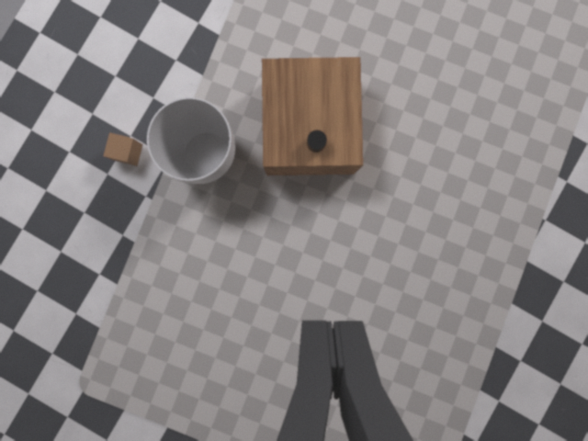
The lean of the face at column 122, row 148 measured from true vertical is 90°.
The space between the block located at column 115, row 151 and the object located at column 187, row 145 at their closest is 36 millimetres.
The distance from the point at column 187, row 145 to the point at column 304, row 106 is 134 millimetres.
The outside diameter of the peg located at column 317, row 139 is 18 millimetres.
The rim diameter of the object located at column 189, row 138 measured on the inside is 72 millimetres.
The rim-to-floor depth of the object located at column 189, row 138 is 65 millimetres.
